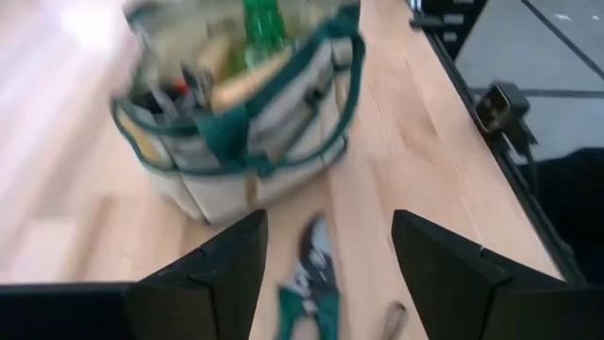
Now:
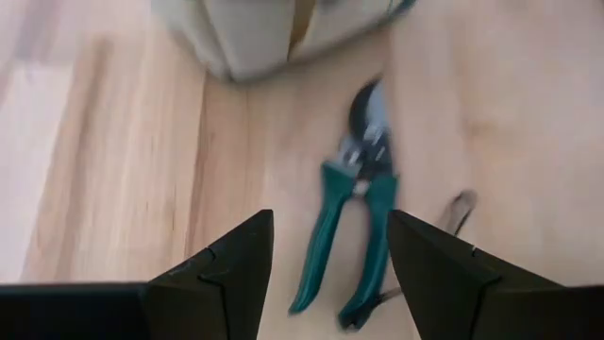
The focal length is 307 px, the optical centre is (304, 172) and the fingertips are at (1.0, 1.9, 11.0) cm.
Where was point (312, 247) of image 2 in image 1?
out of view
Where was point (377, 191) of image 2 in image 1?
[322, 308]
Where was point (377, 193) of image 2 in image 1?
[322, 310]
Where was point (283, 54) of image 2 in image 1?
[245, 202]
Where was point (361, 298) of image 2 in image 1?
out of view
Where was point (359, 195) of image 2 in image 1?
[307, 312]
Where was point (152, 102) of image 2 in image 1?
[141, 243]
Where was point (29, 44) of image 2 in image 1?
[45, 205]
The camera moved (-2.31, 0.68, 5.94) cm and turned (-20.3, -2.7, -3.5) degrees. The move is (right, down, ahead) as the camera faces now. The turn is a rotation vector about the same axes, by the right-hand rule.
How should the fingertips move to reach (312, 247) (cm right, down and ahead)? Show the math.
In image 1: out of view, so can't triangulate
Depth ≈ 17.4 cm
Right of the camera = (x - centre x) * depth / focal length = (312 - 304) * 17.4 / 307 = 0.5 cm
Down from the camera = (y - centre y) * depth / focal length = (247 - 172) * 17.4 / 307 = 4.3 cm
From the fingertips = (right, down, depth) - fingertips = (0.5, 4.3, 17.4) - (1.0, 1.9, 11.0) = (-0.5, 2.4, 6.4) cm
Between the fingers? no
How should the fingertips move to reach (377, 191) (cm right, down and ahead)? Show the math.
In image 1: (322, 308)
Lens distortion: small
Corrected for the turn = (322, 308) rotated by (20.3, 2.7, 3.5) degrees = (330, 193)
Parallax in x = 330 - 377 = -47 px
Pixels from centre = 330 - 304 = 26 px
Depth = (focal length * move right - pixels from centre * move ahead) / parallax = (307 * (-2.31) - 26 * 5.94) / (-47) = (-709.17 - 154.44) / (-47) = -863.61 / (-47) = 18.4 cm
Right of the camera = (x - centre x) * depth / focal length = (377 - 304) * 18.4 / 307 = 4.4 cm
Down from the camera = (y - centre y) * depth / focal length = (191 - 172) * 18.4 / 307 = 1.1 cm
From the fingertips = (right, down, depth) - fingertips = (4.4, 1.1, 18.4) - (1.0, 1.9, 11.0) = (3.4, -0.8, 7.4) cm
Between the fingers? no
